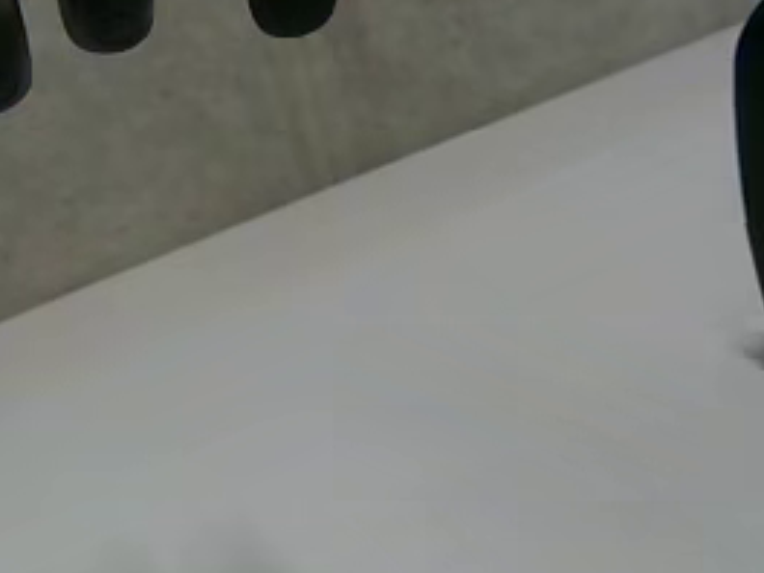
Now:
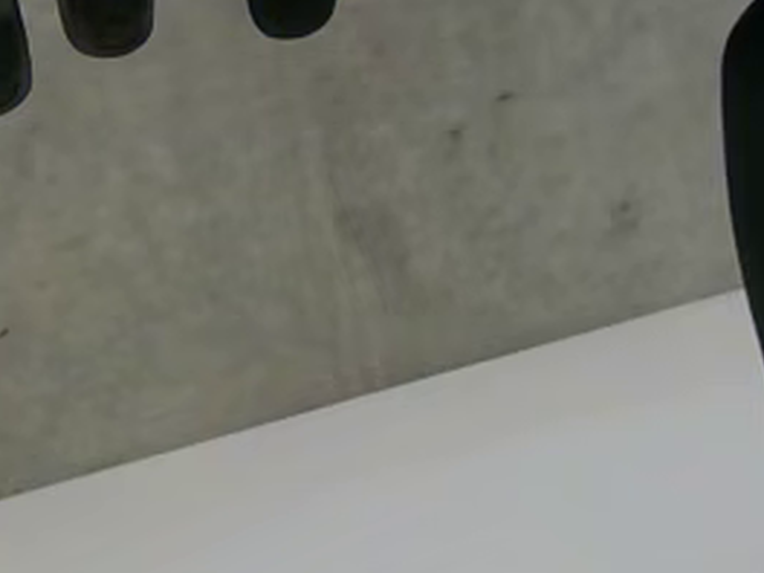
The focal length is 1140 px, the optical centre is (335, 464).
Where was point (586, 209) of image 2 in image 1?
out of view
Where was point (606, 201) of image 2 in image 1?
out of view
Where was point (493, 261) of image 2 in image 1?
[454, 28]
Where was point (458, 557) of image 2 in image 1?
[489, 286]
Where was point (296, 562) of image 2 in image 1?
[311, 322]
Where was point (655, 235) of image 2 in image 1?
out of view
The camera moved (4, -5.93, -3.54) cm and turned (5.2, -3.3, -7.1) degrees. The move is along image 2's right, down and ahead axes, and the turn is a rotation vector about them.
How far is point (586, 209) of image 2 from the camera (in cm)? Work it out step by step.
In image 1: out of view, so can't triangulate
Estimated depth ≈ 77.4 cm
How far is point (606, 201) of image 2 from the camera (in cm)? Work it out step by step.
In image 1: out of view, so can't triangulate
Estimated depth ≈ 77.8 cm
